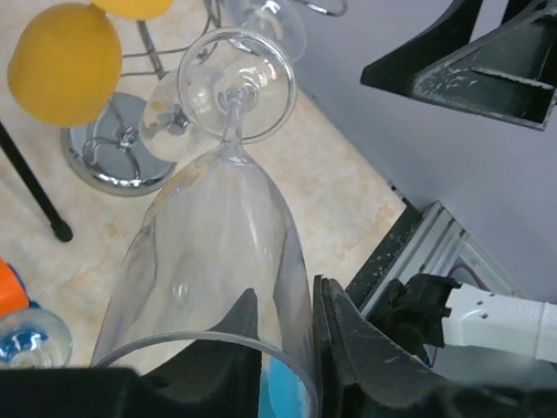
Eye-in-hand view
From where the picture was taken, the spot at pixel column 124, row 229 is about 59.2 centimetres away.
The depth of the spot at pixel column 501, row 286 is 87.8 centimetres.
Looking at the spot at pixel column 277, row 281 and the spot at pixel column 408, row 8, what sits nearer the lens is the spot at pixel column 277, row 281.
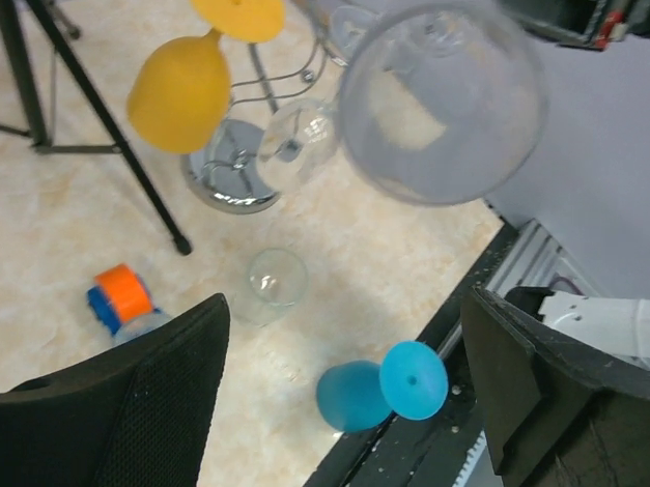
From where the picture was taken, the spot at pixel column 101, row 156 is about 58.6 centimetres away.
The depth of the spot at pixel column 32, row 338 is 47.9 centimetres.
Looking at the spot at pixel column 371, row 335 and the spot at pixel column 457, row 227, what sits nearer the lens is the spot at pixel column 371, row 335.
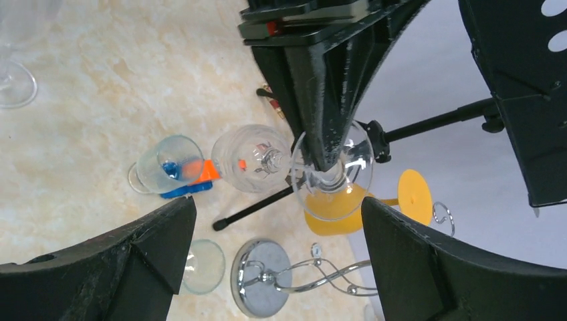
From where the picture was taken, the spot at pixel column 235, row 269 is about 52.5 centimetres away.
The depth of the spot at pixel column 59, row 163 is 37.6 centimetres.
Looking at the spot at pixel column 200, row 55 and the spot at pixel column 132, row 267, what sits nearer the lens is the spot at pixel column 132, row 267.
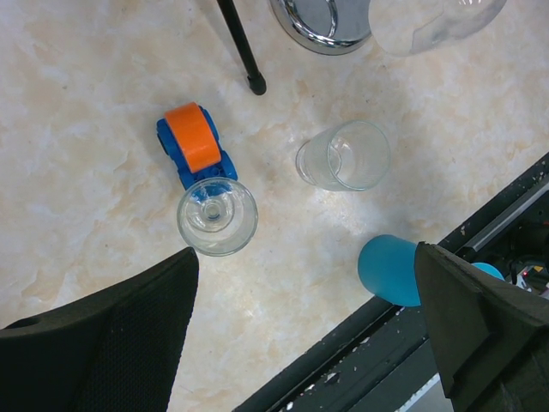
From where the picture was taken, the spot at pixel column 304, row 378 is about 47.5 centimetres away.
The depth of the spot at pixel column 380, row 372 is 49.0 centimetres.
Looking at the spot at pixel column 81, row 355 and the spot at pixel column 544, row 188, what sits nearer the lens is the spot at pixel column 81, row 355.
